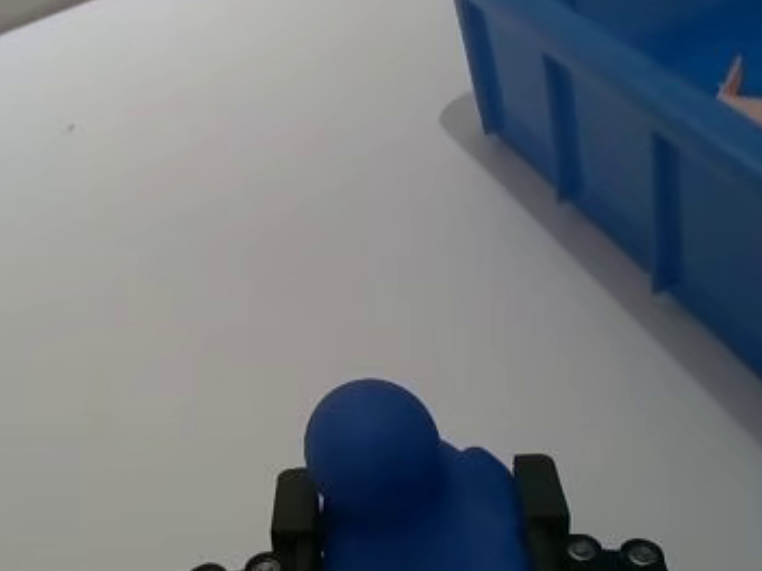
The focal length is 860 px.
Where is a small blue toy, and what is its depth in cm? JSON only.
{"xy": [426, 569], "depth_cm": 15.2}
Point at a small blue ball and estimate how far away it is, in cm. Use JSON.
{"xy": [370, 437], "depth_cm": 15.2}
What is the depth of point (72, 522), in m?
0.20
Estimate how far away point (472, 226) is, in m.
0.26
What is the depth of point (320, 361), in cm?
23.2
